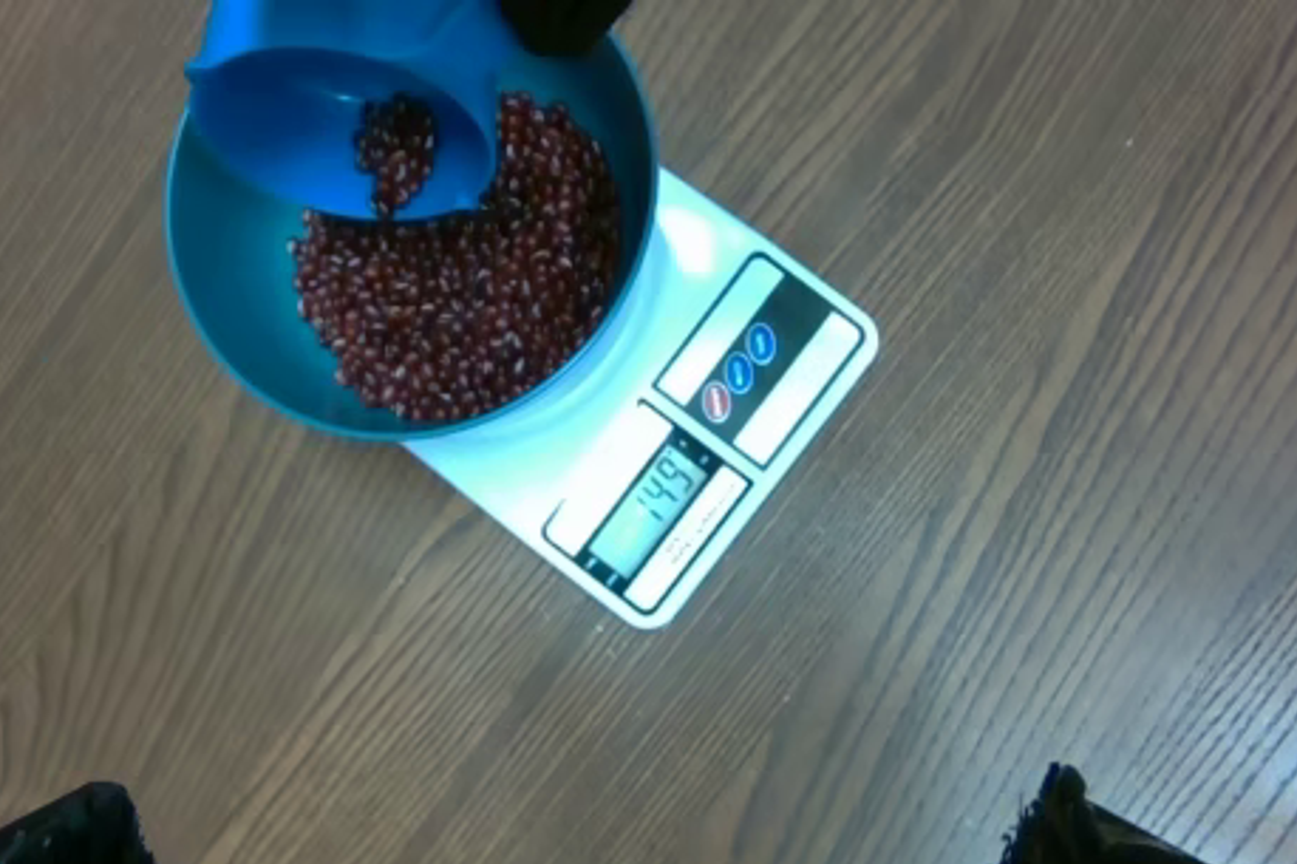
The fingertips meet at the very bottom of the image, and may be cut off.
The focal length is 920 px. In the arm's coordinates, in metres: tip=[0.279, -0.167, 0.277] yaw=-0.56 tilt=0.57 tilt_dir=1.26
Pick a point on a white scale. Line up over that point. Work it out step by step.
White scale: pixel (627, 471)
Spot straight below the gripper: (701, 659)
Error right in the image ~ -0.029 m
Error up in the image ~ 0.074 m
Image right, in the arm's axes = (cos(yaw), sin(yaw)) = (cos(-0.56), sin(-0.56)) = (0.847, -0.531)
Image up, in the arm's axes = (-sin(yaw), cos(yaw)) = (0.531, 0.847)
Move = error right * image right + error up * image up = -0.029 * (0.847, -0.531) + 0.074 * (0.531, 0.847) = (0.015, 0.078) m
New position = tip + move = (0.279, -0.167) + (0.015, 0.078) = (0.294, -0.089) m
Distance to move = sqrt(0.015**2 + 0.078**2) = 0.079 m
Lined up before moving (within 0.02 m)? 0.079 >= 0.02, so no
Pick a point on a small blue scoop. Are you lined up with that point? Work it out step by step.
Small blue scoop: pixel (312, 94)
Spot straight below the gripper: (701, 659)
Error right in the image ~ -0.114 m
Error up in the image ~ 0.176 m
Image right, in the arm's axes = (cos(yaw), sin(yaw)) = (cos(-0.56), sin(-0.56)) = (0.847, -0.531)
Image up, in the arm's axes = (-sin(yaw), cos(yaw)) = (0.531, 0.847)
Move = error right * image right + error up * image up = -0.114 * (0.847, -0.531) + 0.176 * (0.531, 0.847) = (-0.003, 0.210) m
New position = tip + move = (0.279, -0.167) + (-0.003, 0.210) = (0.276, 0.043) m
Distance to move = sqrt((-0.003)**2 + 0.210**2) = 0.210 m
Lined up (within 0.02 m)? 0.210 >= 0.02, so no
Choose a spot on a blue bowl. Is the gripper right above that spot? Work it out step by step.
Blue bowl: pixel (230, 225)
Spot straight below the gripper: (701, 659)
Error right in the image ~ -0.167 m
Error up in the image ~ 0.157 m
Image right, in the arm's axes = (cos(yaw), sin(yaw)) = (cos(-0.56), sin(-0.56)) = (0.847, -0.531)
Image up, in the arm's axes = (-sin(yaw), cos(yaw)) = (0.531, 0.847)
Move = error right * image right + error up * image up = -0.167 * (0.847, -0.531) + 0.157 * (0.531, 0.847) = (-0.058, 0.222) m
New position = tip + move = (0.279, -0.167) + (-0.058, 0.222) = (0.221, 0.055) m
Distance to move = sqrt((-0.058)**2 + 0.222**2) = 0.229 m
Lined up (within 0.02 m)? 0.229 >= 0.02, so no
